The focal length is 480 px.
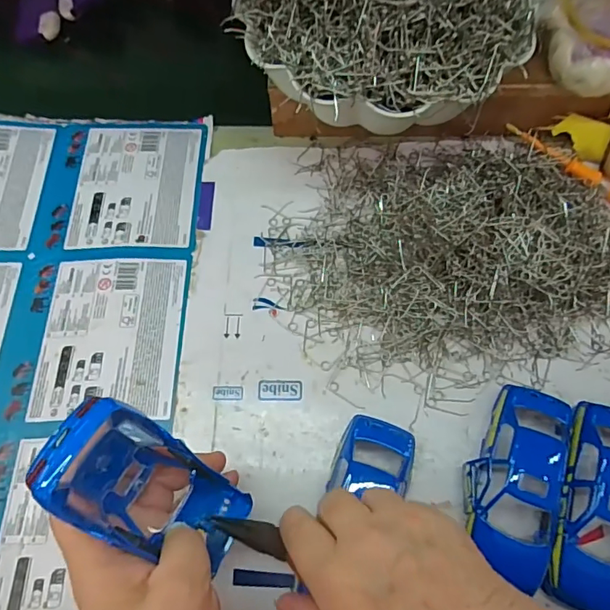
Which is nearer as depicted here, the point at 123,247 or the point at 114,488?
the point at 114,488

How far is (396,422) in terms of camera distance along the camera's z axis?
35.4cm

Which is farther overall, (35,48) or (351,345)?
(35,48)

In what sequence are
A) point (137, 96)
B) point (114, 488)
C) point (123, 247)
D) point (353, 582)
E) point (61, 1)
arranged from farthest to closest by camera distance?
point (137, 96)
point (61, 1)
point (123, 247)
point (114, 488)
point (353, 582)

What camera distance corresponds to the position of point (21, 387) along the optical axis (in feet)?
1.217

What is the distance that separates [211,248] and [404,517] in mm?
269

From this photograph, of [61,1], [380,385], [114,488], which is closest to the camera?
[114,488]

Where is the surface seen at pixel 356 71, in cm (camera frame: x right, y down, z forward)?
(3.3, -15.1, 30.5)

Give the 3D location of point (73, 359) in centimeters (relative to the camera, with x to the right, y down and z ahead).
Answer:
(-17.9, 4.2, 37.4)

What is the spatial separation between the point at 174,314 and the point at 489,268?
0.822ft

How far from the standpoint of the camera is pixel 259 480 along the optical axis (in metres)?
0.339

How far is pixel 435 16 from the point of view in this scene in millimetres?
307

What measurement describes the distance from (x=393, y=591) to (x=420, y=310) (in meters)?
0.216

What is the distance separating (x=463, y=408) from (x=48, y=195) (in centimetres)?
40.2

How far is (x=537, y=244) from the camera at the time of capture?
0.369 metres

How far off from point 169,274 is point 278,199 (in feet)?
0.386

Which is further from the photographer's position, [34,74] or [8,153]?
[34,74]

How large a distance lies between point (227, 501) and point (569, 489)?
0.724ft

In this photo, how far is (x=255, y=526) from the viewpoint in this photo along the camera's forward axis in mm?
282

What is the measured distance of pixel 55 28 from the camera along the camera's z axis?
1.677 ft

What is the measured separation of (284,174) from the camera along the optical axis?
1.455 ft

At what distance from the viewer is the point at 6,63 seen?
540 mm

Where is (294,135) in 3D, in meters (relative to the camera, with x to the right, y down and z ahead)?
(-0.010, -0.164, 0.459)
